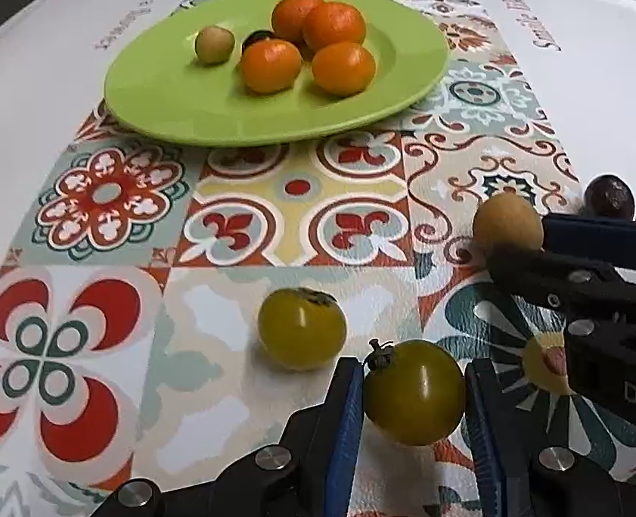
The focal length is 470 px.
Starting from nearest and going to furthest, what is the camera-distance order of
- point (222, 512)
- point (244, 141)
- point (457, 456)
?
point (222, 512), point (457, 456), point (244, 141)

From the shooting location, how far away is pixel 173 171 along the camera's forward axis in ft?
0.747

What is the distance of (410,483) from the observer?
0.129 meters

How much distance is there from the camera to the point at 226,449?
0.140 metres

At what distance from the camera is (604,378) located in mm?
87

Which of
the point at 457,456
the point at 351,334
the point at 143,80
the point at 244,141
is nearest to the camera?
the point at 457,456

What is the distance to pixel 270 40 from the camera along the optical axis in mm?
245

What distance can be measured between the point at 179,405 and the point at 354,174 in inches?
5.15

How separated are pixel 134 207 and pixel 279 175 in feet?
0.239

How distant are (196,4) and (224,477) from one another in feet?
1.431

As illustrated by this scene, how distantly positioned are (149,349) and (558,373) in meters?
0.150

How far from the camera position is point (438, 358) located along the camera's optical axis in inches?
4.54

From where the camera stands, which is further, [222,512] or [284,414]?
[284,414]

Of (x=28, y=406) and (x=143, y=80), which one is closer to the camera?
(x=28, y=406)

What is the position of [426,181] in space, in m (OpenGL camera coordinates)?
(0.051, 0.037, -0.215)

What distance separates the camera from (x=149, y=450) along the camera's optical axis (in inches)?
5.52

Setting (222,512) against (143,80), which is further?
(143,80)

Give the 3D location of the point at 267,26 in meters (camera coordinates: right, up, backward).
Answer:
(-0.045, 0.174, -0.323)

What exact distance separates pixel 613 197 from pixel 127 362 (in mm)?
212

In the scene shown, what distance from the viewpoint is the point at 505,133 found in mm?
238

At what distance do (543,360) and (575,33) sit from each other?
0.348 metres

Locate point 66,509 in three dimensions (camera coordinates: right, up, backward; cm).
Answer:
(-9.1, -8.3, -12.6)

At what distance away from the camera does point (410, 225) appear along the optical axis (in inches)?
7.68
